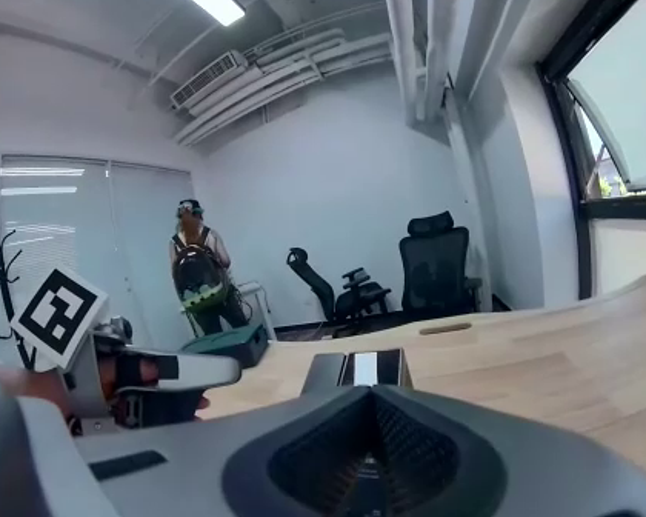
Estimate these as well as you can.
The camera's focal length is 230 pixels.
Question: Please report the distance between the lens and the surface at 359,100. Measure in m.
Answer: 2.18m or so.

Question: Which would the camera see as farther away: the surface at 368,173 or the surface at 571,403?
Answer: The surface at 368,173 is the more distant one.

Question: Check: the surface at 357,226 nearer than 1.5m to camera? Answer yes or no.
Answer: No

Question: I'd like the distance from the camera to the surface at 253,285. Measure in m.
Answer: That's 2.32m.

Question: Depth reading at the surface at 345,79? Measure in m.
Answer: The depth is 2.21m.

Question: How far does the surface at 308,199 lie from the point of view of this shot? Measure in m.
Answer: The camera is 2.50m from the surface at 308,199.

